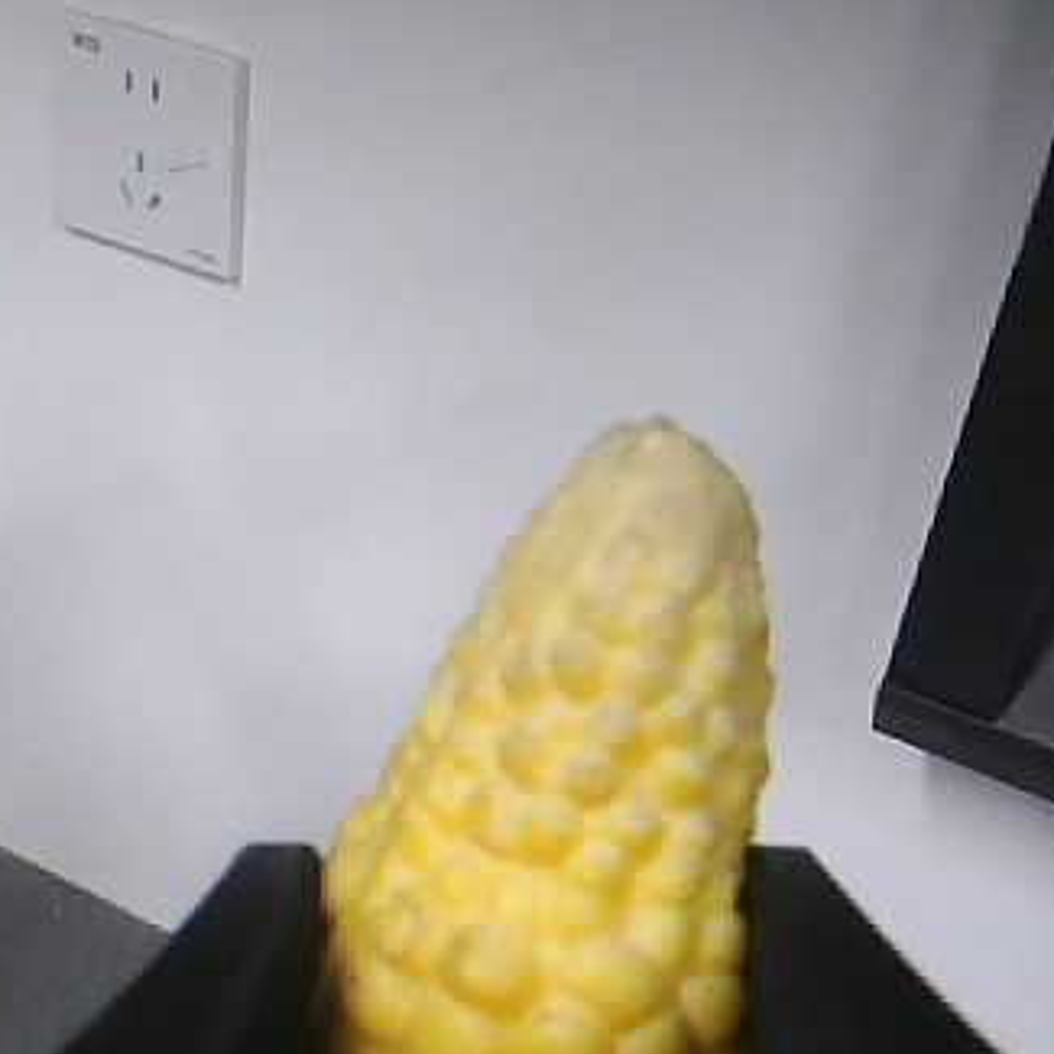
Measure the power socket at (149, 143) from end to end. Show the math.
Real span: about 8.9 cm
Edges: (143, 257), (155, 33)
Apparent span = sqrt((155 - 143)^2 + (257 - 33)^2) = 224 px
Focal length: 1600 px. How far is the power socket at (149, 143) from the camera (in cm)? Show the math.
Depth = focal length * real span / apparent span = 1600 * 8.9 / 224 = 63.6 cm
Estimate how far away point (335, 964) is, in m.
0.10
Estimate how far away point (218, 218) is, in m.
0.64
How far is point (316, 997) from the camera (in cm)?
10.4
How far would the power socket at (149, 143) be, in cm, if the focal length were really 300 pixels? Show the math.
Depth = focal length * real span / apparent span = 300 * 8.9 / 224 = 11.9 cm
